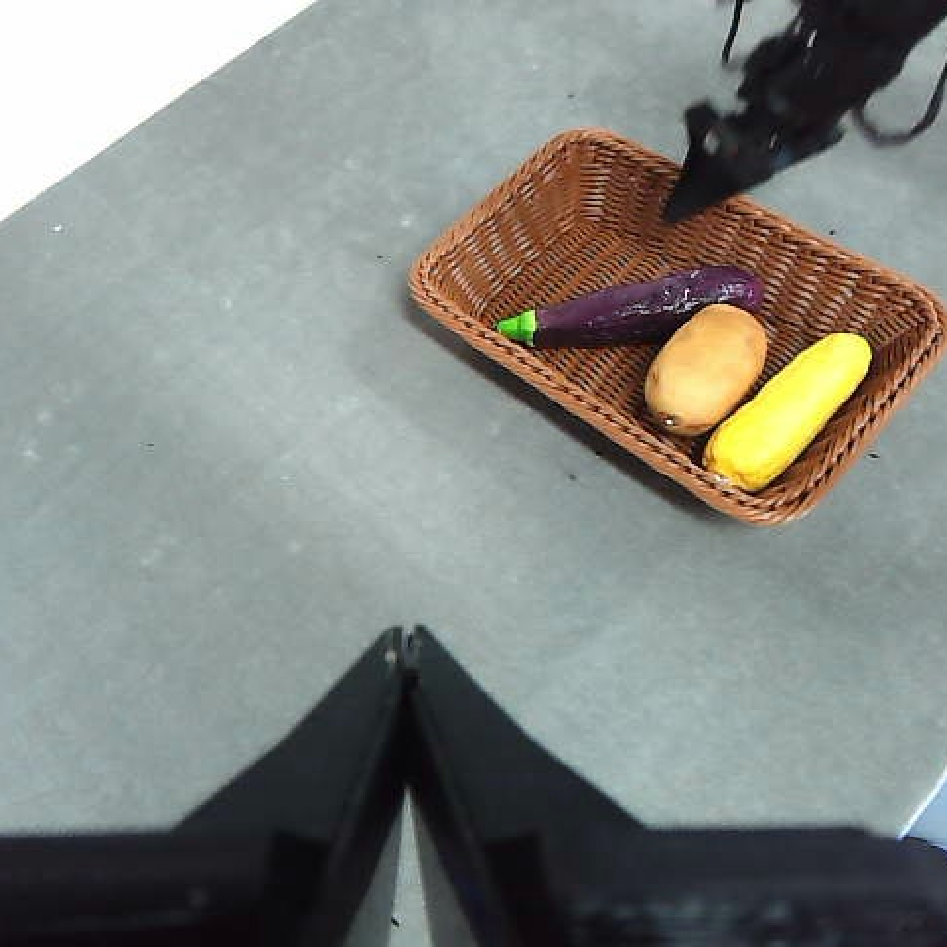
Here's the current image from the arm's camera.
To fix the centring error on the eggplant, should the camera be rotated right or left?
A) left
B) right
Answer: B
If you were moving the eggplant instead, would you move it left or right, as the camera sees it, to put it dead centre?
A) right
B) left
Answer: B
